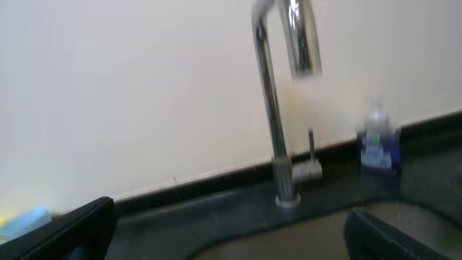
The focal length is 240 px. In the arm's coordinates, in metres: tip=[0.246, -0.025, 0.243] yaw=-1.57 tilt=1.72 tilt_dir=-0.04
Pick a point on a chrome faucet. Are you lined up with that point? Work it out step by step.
Chrome faucet: pixel (271, 102)
Going straight down, the gripper lands: below the picture
Offset right in the picture ≈ 0.056 m
Offset up in the picture ≈ 0.312 m
Picture right, in the arm's axes = (cos(yaw), sin(yaw)) = (cos(-1.57), sin(-1.57)) = (0.001, -1.000)
Picture up, in the arm's axes = (-sin(yaw), cos(yaw)) = (1.000, 0.001)
Move = offset right × picture right + offset up × picture up = 0.056 × (0.001, -1.000) + 0.312 × (1.000, 0.001) = (0.312, -0.056) m
New position = tip + move = (0.246, -0.025) + (0.312, -0.056) = (0.558, -0.081) m
Length of the move = √(0.312² + (-0.056)²) = 0.317 m
Lined up (within 0.02 m)? 0.317 ≥ 0.02, so no
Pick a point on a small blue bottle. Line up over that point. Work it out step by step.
Small blue bottle: pixel (377, 148)
Going straight down, the gripper lands: below the picture
Offset right in the picture ≈ 0.233 m
Offset up in the picture ≈ 0.336 m
Picture right, in the arm's axes = (cos(yaw), sin(yaw)) = (cos(-1.57), sin(-1.57)) = (0.001, -1.000)
Picture up, in the arm's axes = (-sin(yaw), cos(yaw)) = (1.000, 0.001)
Move = offset right × picture right + offset up × picture up = 0.233 × (0.001, -1.000) + 0.336 × (1.000, 0.001) = (0.336, -0.233) m
New position = tip + move = (0.246, -0.025) + (0.336, -0.233) = (0.582, -0.258) m
Length of the move = √(0.336² + (-0.233)²) = 0.409 m
Lined up before moving (within 0.02 m)? 0.409 ≥ 0.02, so no
